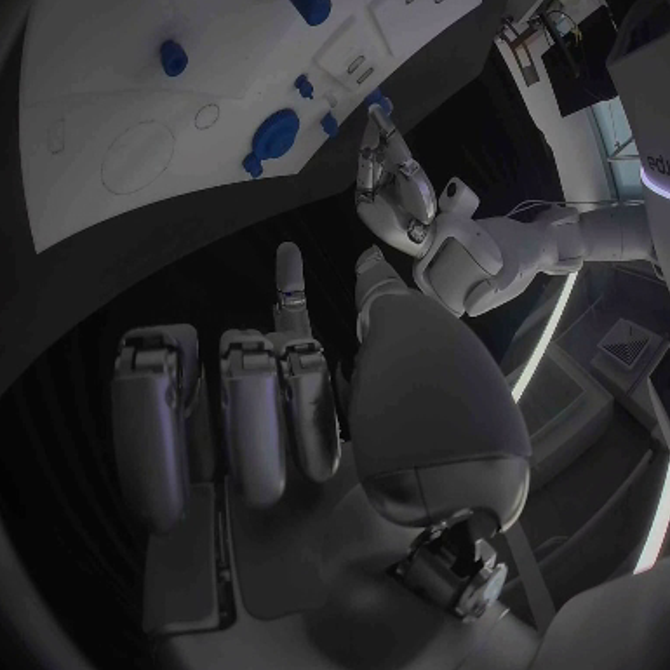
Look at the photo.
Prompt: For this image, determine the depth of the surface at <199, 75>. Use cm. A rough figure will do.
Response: 9 cm.

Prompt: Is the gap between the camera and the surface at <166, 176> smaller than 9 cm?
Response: No.

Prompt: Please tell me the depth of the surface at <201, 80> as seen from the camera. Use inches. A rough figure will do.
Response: 4 in.

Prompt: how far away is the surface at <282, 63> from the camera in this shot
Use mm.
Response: 140 mm.

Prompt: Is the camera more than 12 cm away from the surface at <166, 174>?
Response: Yes.

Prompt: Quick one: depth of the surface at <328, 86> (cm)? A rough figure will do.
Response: 20 cm.

